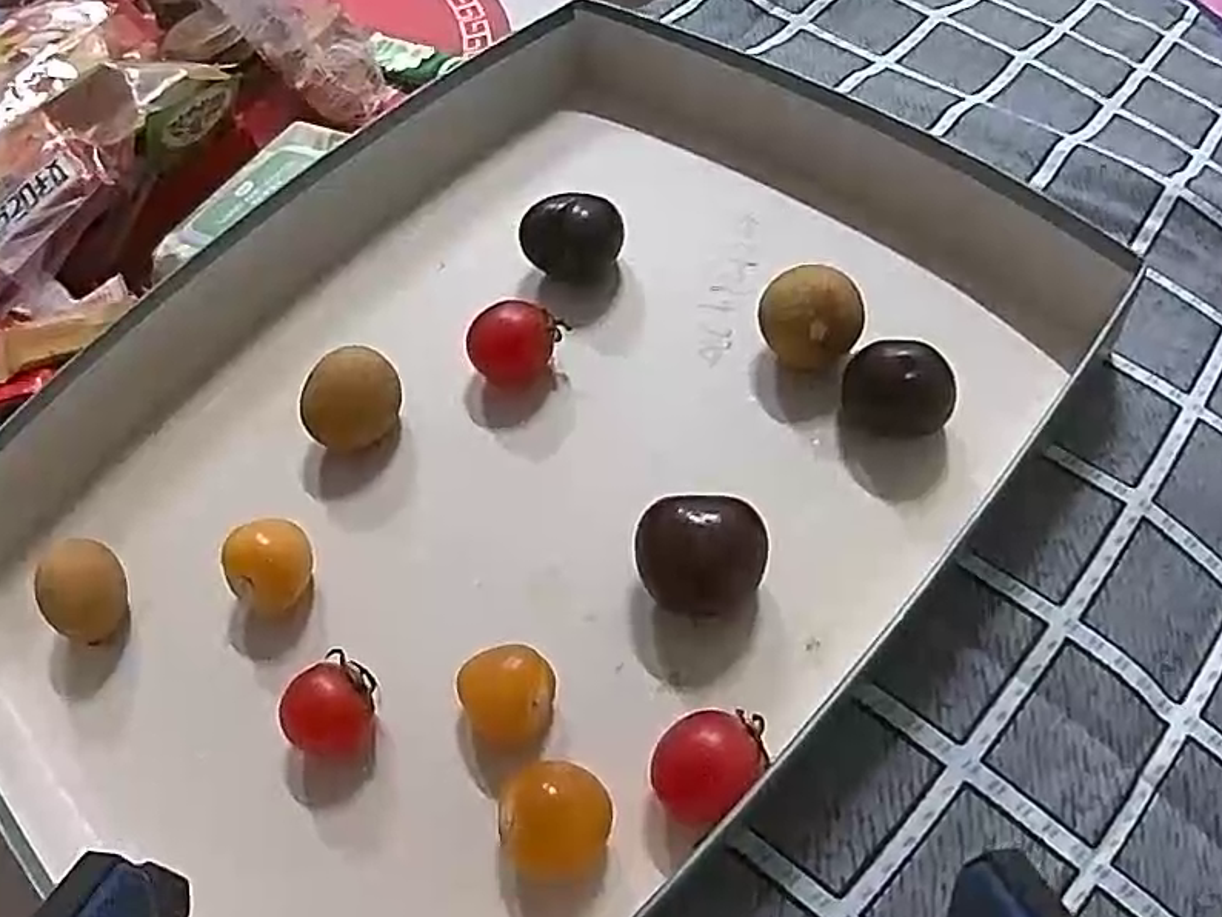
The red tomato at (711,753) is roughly 0.020 m across.
